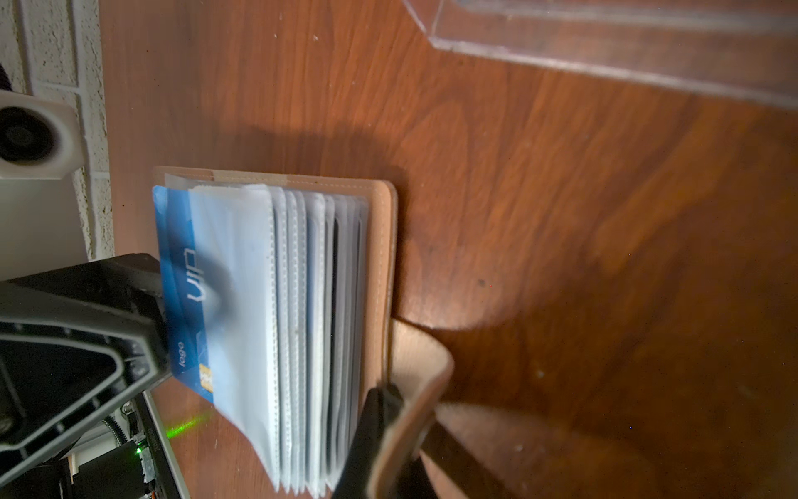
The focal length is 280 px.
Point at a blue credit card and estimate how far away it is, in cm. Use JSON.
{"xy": [181, 272], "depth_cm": 12.2}
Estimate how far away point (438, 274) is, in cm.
7.8
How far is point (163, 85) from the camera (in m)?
0.213
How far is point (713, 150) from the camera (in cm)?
4.4
